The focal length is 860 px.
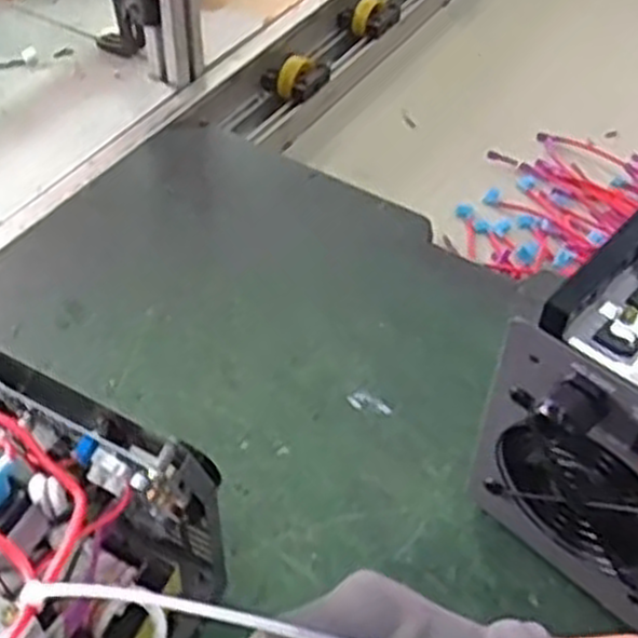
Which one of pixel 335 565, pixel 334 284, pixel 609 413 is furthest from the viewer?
pixel 334 284

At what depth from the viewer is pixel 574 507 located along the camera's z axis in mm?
439

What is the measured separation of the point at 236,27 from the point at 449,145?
0.822 ft

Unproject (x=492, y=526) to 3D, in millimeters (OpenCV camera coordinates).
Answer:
(95, 113, 508)

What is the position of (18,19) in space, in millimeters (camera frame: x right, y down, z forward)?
(-318, -316, 854)

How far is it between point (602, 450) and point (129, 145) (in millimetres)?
489

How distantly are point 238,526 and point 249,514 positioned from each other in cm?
1.0

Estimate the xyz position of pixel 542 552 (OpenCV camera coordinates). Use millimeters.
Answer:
(117, 122, 491)

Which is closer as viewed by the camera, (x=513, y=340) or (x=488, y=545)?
(x=513, y=340)

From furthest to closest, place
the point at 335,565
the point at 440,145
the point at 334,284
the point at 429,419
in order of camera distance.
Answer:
the point at 440,145 > the point at 334,284 > the point at 429,419 > the point at 335,565

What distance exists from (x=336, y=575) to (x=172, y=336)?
0.651 ft

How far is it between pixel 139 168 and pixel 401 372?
29.3 cm

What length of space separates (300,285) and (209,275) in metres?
0.068

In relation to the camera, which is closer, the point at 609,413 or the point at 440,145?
the point at 609,413

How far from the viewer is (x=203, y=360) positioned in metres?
0.586

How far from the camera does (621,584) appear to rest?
45.3 cm

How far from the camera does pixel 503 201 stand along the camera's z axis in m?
0.821

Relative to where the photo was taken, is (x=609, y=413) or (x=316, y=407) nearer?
(x=609, y=413)

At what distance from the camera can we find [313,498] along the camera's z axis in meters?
0.524

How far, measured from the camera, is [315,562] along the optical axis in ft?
1.629

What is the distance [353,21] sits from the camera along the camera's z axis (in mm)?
943

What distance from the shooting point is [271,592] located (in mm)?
492

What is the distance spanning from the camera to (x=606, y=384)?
378mm
